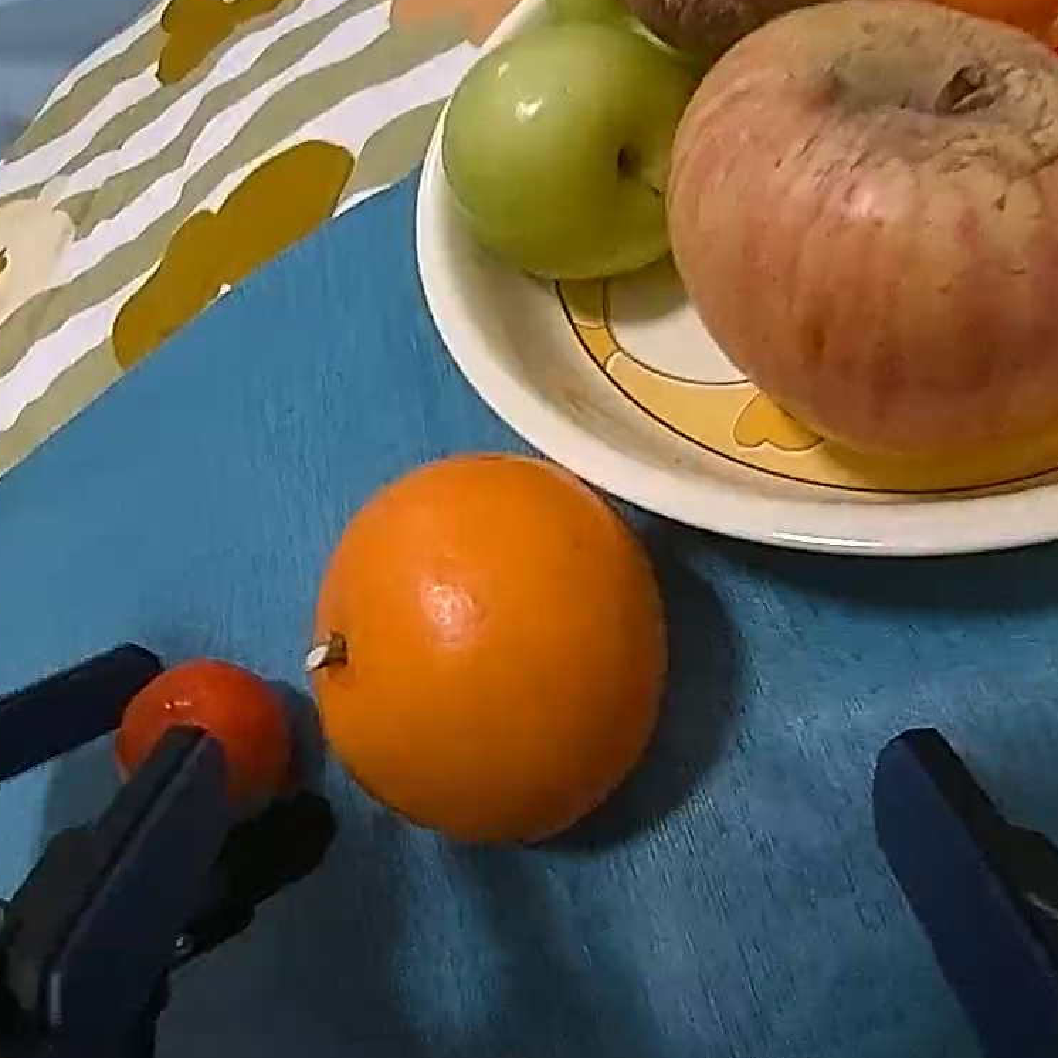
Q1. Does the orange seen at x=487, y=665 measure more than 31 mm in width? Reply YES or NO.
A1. YES.

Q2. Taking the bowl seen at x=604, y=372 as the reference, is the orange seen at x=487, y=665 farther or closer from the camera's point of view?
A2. Closer.

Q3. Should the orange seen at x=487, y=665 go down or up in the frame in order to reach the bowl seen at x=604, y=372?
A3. Up.

